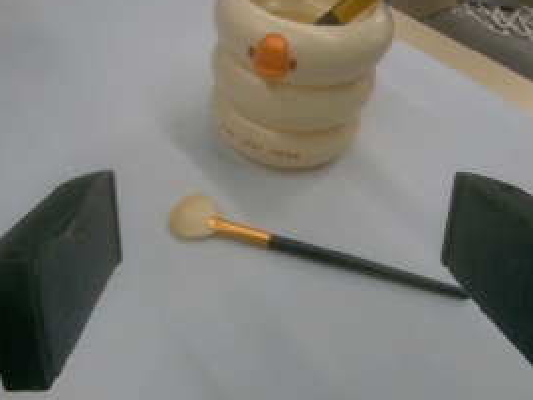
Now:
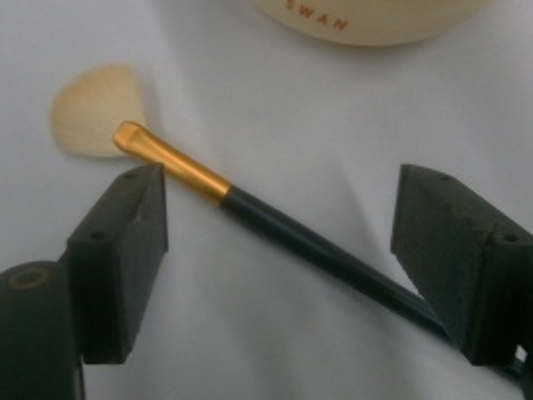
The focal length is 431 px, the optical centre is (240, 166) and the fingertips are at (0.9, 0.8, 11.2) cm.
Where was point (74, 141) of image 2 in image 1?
[186, 230]
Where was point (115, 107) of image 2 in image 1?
[203, 211]
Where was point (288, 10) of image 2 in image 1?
[272, 155]
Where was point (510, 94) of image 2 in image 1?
[379, 178]
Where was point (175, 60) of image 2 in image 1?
[220, 190]
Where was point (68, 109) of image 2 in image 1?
[182, 215]
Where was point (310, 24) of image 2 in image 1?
[283, 160]
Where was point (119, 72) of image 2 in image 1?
[200, 196]
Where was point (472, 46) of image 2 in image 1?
[354, 161]
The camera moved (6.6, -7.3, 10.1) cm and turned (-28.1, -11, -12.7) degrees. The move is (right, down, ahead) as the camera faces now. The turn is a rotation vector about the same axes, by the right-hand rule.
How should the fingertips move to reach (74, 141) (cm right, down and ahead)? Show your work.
In image 1: (186, 230)
Lens distortion: small
Corrected for the turn = (186, 230) rotated by (28.1, 11, 12.7) degrees = (281, 9)
Parallax in x = 281 - 74 = 207 px
Pixels from centre = 281 - 240 = 41 px
Depth = (focal length · move right - pixels from centre · move ahead) / parallax = (431 · 6.6 - 41 · 10.1) / 207 = (2844.6 - 414.1) / 207 = 2430.5 / 207 = 11.7 cm
Right of the camera = (x - centre x) · depth / focal length = (74 - 240) · 11.7 / 431 = -4.5 cm
Down from the camera = (y - centre y) · depth / focal length = (141 - 166) · 11.7 / 431 = -0.7 cm
Offset = (right, down, depth) - fingertips = (-4.5, -0.7, 11.7) - (0.9, 0.8, 11.2) = (-5.4, -1.5, 0.5) cm
Would the fingertips close on that exact spot? no
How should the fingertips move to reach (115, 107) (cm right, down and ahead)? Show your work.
In image 1: (203, 211)
Lens distortion: small
Corrected for the turn = (203, 211) rotated by (28.1, 11, 12.7) degrees = (303, -9)
Parallax in x = 303 - 115 = 188 px
Pixels from centre = 303 - 240 = 63 px
Depth = (focal length · move right - pixels from centre · move ahead) / parallax = (431 · 6.6 - 63 · 10.1) / 188 = (2844.6 - 636.3) / 188 = 2208.3 / 188 = 11.7 cm
Right of the camera = (x - centre x) · depth / focal length = (115 - 240) · 11.7 / 431 = -3.4 cm
Down from the camera = (y - centre y) · depth / focal length = (107 - 166) · 11.7 / 431 = -1.6 cm
Offset = (right, down, depth) - fingertips = (-3.4, -1.6, 11.7) - (0.9, 0.8, 11.2) = (-4.3, -2.4, 0.5) cm
Would the fingertips close on that exact spot? no
